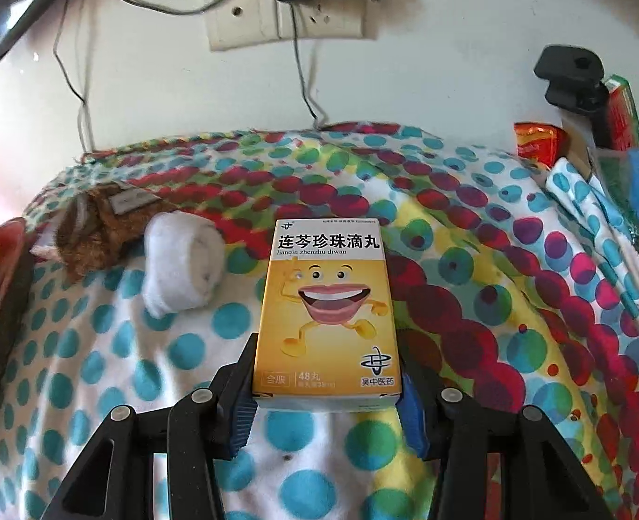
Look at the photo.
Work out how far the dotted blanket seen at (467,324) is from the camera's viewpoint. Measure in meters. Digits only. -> 0.143
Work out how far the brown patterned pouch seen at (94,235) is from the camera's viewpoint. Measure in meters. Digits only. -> 0.154
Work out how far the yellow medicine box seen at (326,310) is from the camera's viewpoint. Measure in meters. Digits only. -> 0.107
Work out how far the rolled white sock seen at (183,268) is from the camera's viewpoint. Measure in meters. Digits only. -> 0.134
